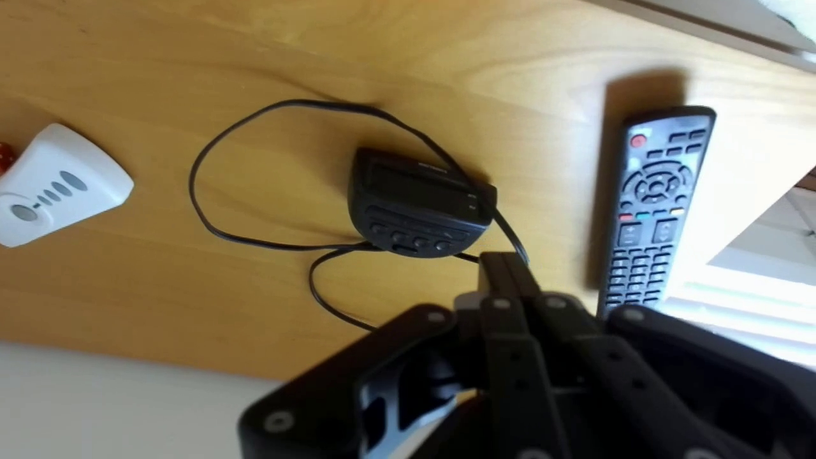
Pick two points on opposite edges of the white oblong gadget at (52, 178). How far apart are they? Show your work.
Physical size ≈ 6.5 cm
Endpoints: (35, 136), (71, 224)
Size in the image = √((71 − 35)² + (224 − 136)²) = 95 px
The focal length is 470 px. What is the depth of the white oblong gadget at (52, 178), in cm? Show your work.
Depth = focal length × physical size ÷ size in the image = 470 × 6.5 ÷ 95 = 32.2 cm
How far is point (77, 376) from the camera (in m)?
0.504
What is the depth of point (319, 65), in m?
0.266
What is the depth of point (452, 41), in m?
0.253
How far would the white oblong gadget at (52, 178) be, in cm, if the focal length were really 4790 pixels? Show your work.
Depth = focal length × physical size ÷ size in the image = 4790 × 6.5 ÷ 95 = 327.7 cm
